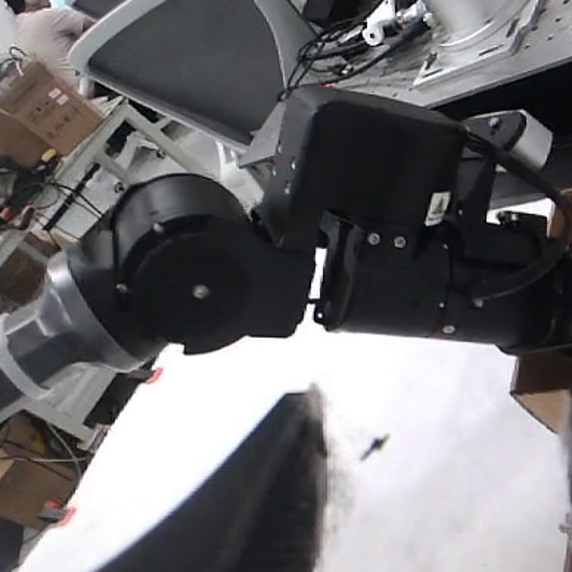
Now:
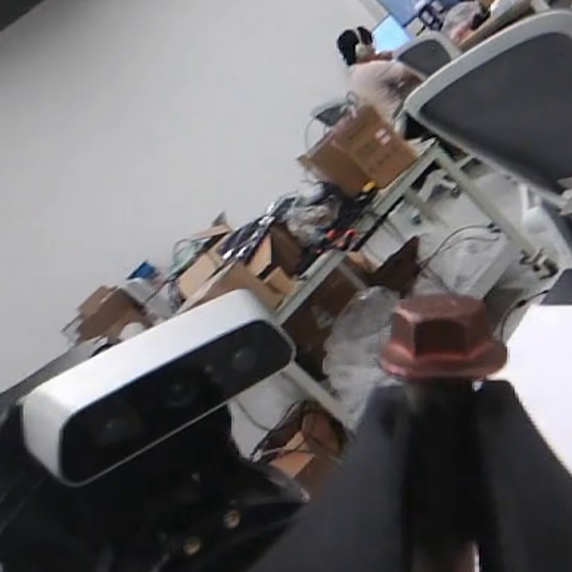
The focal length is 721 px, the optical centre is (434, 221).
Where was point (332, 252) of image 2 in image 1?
[9, 233]
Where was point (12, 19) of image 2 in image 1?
out of view
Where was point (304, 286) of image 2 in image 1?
out of view
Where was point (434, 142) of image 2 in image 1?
[122, 100]
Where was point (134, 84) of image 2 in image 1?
out of view
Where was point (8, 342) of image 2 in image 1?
out of view
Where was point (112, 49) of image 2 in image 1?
out of view
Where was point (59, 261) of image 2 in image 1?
out of view
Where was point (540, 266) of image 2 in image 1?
hidden
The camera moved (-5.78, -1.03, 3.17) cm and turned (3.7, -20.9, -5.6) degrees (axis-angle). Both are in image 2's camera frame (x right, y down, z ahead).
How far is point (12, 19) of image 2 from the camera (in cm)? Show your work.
Match in image 1: out of view, so can't triangulate
Depth ≈ 345.5 cm
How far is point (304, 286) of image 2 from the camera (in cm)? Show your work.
Match in image 1: out of view, so can't triangulate
Depth ≈ 231.1 cm
